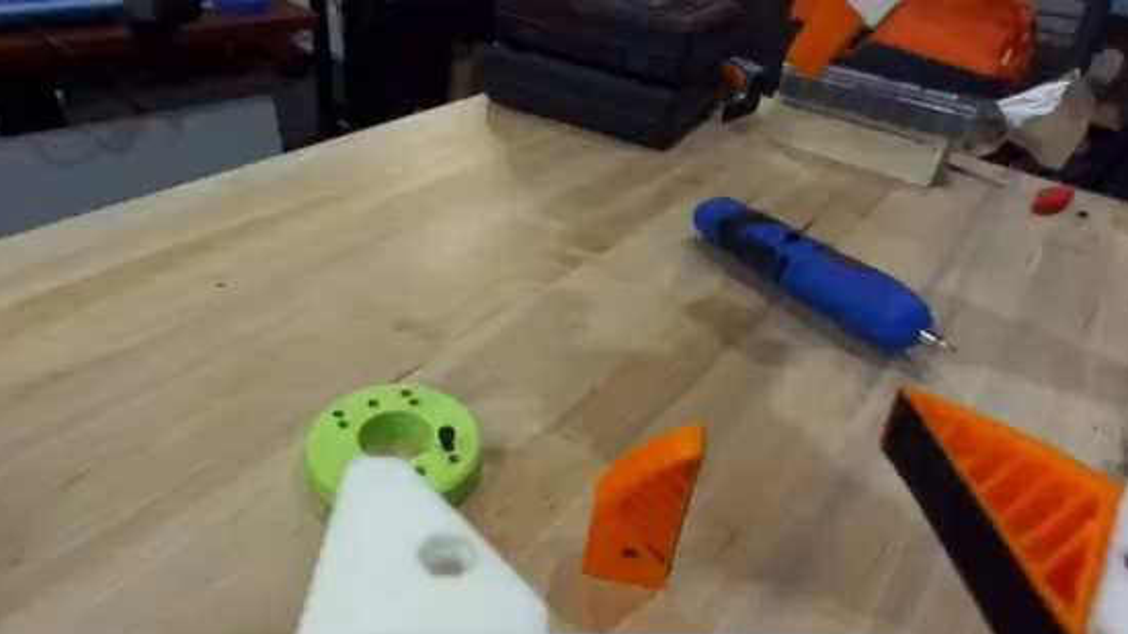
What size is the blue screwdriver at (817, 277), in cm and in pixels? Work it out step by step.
True size ≈ 21.9 cm
Edge pixels: (693, 216), (950, 344)
Size in the image = √((950 - 693)² + (344 - 216)²) = 287 px
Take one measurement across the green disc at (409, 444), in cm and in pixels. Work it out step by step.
True size ≈ 8.7 cm
Edge pixels: (306, 446), (480, 443)
Size in the image = √((480 - 306)² + (446 - 443)²) = 174 px
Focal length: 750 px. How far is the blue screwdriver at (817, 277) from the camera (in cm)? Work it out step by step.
Depth = focal length × true size / size in the image = 750 × 21.9 / 287 = 57.2 cm
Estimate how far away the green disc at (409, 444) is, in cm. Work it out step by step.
Depth = focal length × true size / size in the image = 750 × 8.7 / 174 = 37.5 cm
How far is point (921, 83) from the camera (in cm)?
75.1
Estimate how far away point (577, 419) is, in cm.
43.6
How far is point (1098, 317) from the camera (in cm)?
59.3
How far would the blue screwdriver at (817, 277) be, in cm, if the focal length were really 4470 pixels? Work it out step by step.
Depth = focal length × true size / size in the image = 4470 × 21.9 / 287 = 341.1 cm
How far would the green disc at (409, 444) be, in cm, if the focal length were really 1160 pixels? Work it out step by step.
Depth = focal length × true size / size in the image = 1160 × 8.7 / 174 = 58.0 cm
